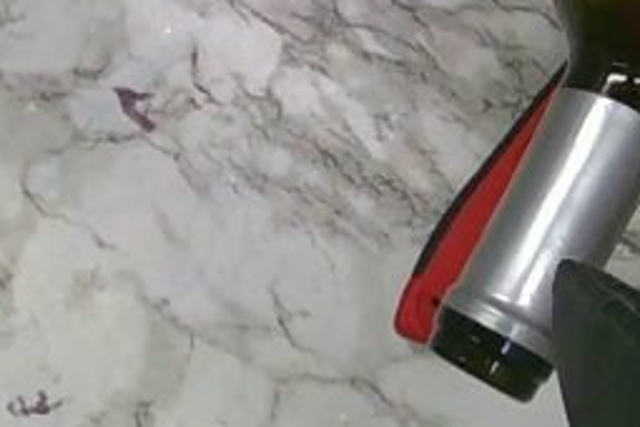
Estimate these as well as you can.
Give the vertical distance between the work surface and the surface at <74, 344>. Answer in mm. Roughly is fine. 0 mm
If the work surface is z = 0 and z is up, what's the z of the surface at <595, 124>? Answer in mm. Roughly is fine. 166 mm
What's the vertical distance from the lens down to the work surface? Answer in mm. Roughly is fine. 386 mm
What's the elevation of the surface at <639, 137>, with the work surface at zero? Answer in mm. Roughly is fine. 164 mm
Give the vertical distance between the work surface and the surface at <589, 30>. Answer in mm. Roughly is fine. 163 mm
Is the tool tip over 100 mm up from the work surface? Yes
